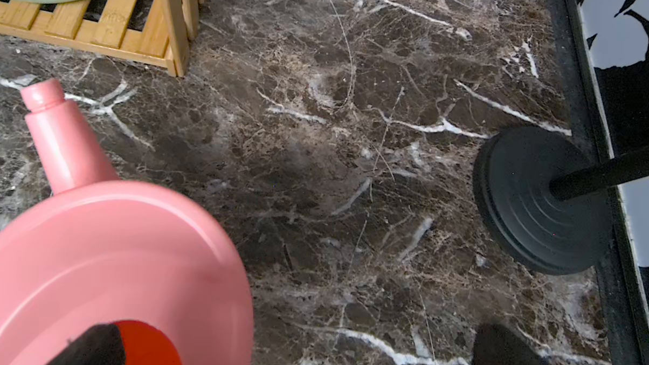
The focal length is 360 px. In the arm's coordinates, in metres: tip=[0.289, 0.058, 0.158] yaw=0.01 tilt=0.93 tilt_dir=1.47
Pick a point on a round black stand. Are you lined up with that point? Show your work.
Round black stand: pixel (554, 234)
Spot straight below the gripper: (257, 329)
Gap right in the image ≈ 0.218 m
Gap up in the image ≈ 0.062 m
Image right, in the arm's axes = (cos(yaw), sin(yaw)) = (cos(0.01), sin(0.01)) = (1.000, 0.010)
Image up, in the arm's axes = (-sin(yaw), cos(yaw)) = (-0.010, 1.000)
Move = gap right * image right + gap up * image up = 0.218 * (1.000, 0.010) + 0.062 * (-0.010, 1.000) = (0.217, 0.064) m
Target = tip + move = (0.289, 0.058) + (0.217, 0.064) = (0.506, 0.122) m
Distance to move = sqrt(0.217^2 + 0.064^2) = 0.226 m
Lined up (within 0.02 m)? 0.226 >= 0.02, so no
